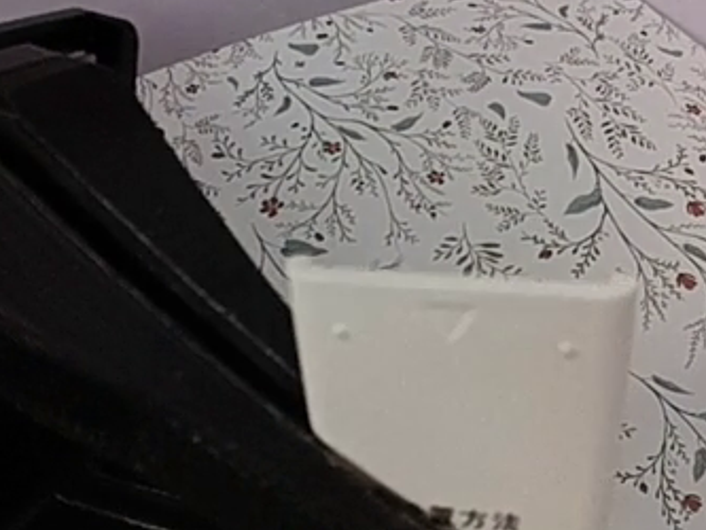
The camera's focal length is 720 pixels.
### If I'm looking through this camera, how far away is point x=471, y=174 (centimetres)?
about 54.5 centimetres

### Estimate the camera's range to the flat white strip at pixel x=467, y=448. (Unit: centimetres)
about 6.2 centimetres

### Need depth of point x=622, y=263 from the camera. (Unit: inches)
about 18.8 inches

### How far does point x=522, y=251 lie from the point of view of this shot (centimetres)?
about 49.3 centimetres

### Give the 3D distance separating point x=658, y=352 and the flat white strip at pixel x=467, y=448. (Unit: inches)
about 16.3 inches

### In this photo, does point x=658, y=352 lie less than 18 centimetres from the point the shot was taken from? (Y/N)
N

